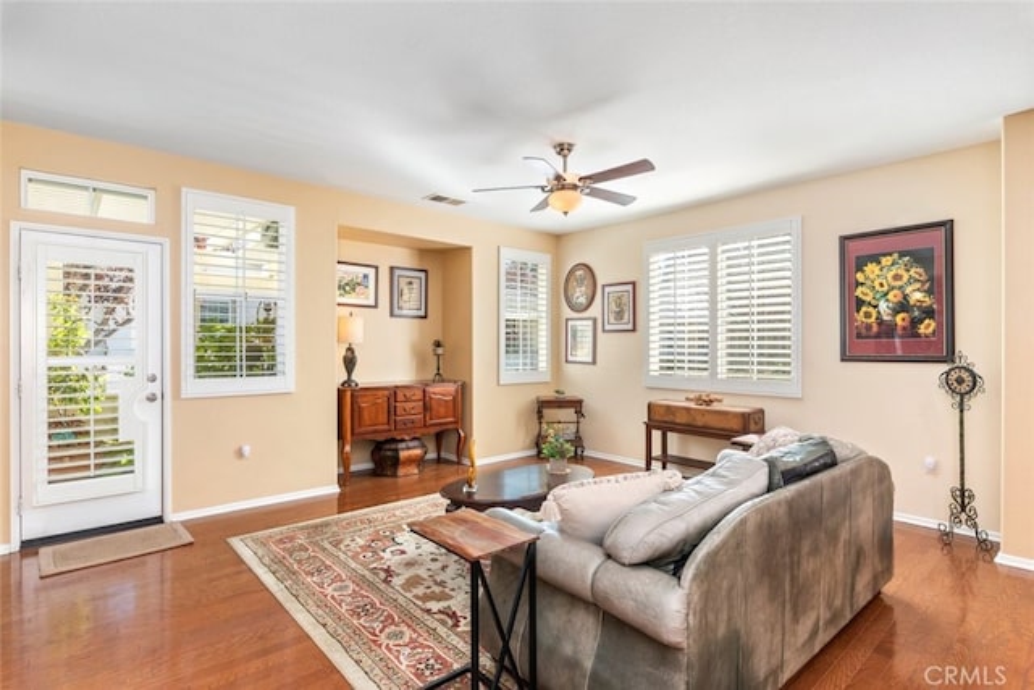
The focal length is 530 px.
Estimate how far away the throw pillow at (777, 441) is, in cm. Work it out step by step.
Opposite edges: (748, 451), (795, 429)
Real span: about 26.3 cm
Span in pixels = sqrt((795 - 748)^2 + (451 - 429)^2) = 52 px
Distance = focal length * real span / span in pixels = 530 * 26.3 / 52 = 268.1 cm
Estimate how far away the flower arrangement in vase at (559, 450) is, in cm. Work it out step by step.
Opposite edges: (555, 427), (555, 475)
Real span: about 33.2 cm
Span in pixels = 475 - 427 = 48 px
Distance = focal length * real span / span in pixels = 530 * 33.2 / 48 = 366.6 cm
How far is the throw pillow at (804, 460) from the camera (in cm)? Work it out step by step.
Opposite edges: (768, 473), (833, 447)
Real span: about 30.1 cm
Span in pixels = sqrt((833 - 768)^2 + (473 - 447)^2) = 70 px
Distance = focal length * real span / span in pixels = 530 * 30.1 / 70 = 227.9 cm
